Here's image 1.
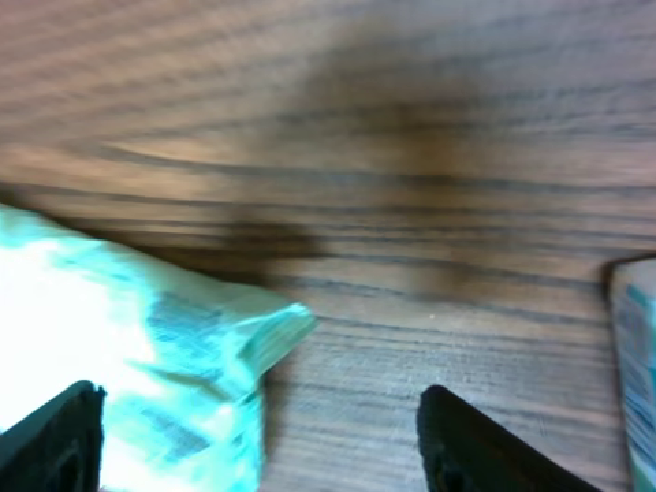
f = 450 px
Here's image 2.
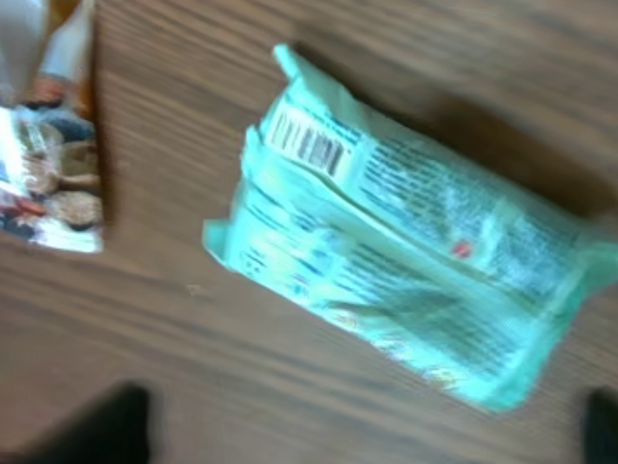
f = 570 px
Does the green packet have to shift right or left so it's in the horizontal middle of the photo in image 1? right
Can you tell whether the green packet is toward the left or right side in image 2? right
